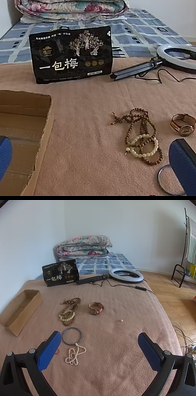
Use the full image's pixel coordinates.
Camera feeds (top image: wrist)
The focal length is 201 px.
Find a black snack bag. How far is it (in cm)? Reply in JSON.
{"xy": [71, 55], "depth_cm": 57.0}
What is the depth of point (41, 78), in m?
0.57
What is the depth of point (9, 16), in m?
1.15
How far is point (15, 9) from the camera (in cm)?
125.3
